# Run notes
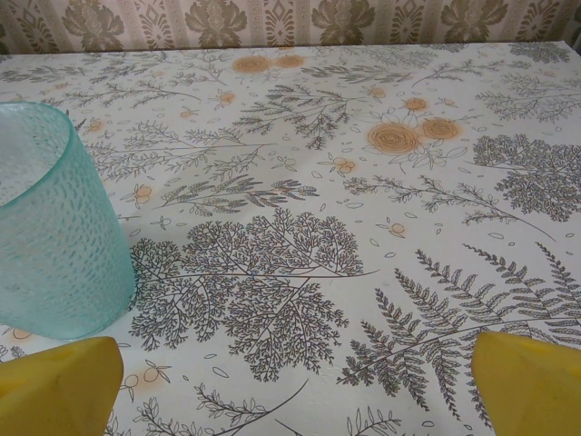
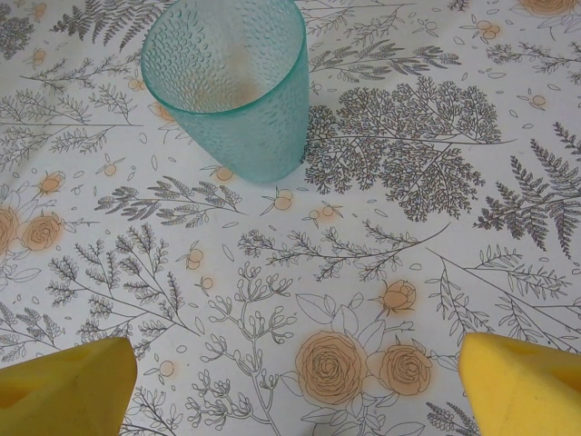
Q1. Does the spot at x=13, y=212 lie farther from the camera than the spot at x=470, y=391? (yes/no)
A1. yes

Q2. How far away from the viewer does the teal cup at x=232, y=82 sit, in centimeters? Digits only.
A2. 22.1

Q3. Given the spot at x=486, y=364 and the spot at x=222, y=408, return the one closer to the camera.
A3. spot at x=486, y=364

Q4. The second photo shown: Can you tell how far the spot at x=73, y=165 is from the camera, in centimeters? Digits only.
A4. 26.8

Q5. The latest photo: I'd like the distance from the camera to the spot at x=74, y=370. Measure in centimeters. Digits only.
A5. 7.2

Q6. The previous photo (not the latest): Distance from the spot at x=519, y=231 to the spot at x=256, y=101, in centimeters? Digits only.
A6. 23.4

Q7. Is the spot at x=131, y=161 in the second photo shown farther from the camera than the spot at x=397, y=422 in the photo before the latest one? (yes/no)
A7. yes

